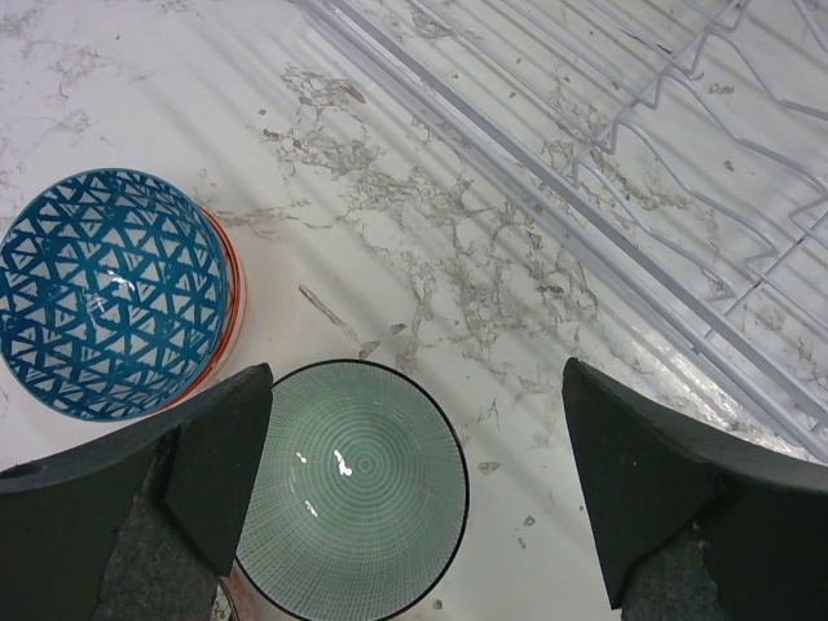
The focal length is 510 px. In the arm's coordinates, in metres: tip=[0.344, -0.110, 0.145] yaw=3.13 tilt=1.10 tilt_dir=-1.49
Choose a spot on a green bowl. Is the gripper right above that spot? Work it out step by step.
Green bowl: pixel (355, 524)
Spot straight below the gripper: (462, 396)
Error right in the picture ≈ -0.054 m
Error up in the picture ≈ -0.065 m
Picture right, in the arm's axes = (cos(yaw), sin(yaw)) = (cos(3.13), sin(3.13)) = (-1.000, 0.012)
Picture up, in the arm's axes = (-sin(yaw), cos(yaw)) = (-0.012, -1.000)
Move = error right * picture right + error up * picture up = -0.054 * (-1.000, 0.012) + (-0.065) * (-0.012, -1.000) = (0.055, 0.064) m
New position = tip + move = (0.344, -0.110) + (0.055, 0.064) = (0.399, -0.046) m
Distance to move = sqrt(0.055^2 + 0.064^2) = 0.084 m
Lined up (within 0.02 m)? 0.084 >= 0.02, so no
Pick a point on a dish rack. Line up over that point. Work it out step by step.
Dish rack: pixel (550, 93)
Spot straight below the gripper: (462, 396)
Error right in the picture ≈ 0.056 m
Error up in the picture ≈ 0.177 m
Picture right, in the arm's axes = (cos(yaw), sin(yaw)) = (cos(3.13), sin(3.13)) = (-1.000, 0.012)
Picture up, in the arm's axes = (-sin(yaw), cos(yaw)) = (-0.012, -1.000)
Move = error right * picture right + error up * picture up = 0.056 * (-1.000, 0.012) + 0.177 * (-0.012, -1.000) = (-0.058, -0.176) m
New position = tip + move = (0.344, -0.110) + (-0.058, -0.176) = (0.286, -0.286) m
Distance to move = sqrt((-0.058)^2 + (-0.176)^2) = 0.185 m
Lined up before moving (within 0.02 m)? 0.185 >= 0.02, so no
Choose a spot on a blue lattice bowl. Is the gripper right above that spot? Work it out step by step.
Blue lattice bowl: pixel (113, 271)
Spot straight below the gripper: (462, 396)
Error right in the picture ≈ -0.187 m
Error up in the picture ≈ 0.068 m
Picture right, in the arm's axes = (cos(yaw), sin(yaw)) = (cos(3.13), sin(3.13)) = (-1.000, 0.012)
Picture up, in the arm's axes = (-sin(yaw), cos(yaw)) = (-0.012, -1.000)
Move = error right * picture right + error up * picture up = -0.187 * (-1.000, 0.012) + 0.068 * (-0.012, -1.000) = (0.186, -0.070) m
New position = tip + move = (0.344, -0.110) + (0.186, -0.070) = (0.530, -0.180) m
Distance to move = sqrt(0.186^2 + (-0.070)^2) = 0.199 m
Lined up (within 0.02 m)? 0.199 >= 0.02, so no
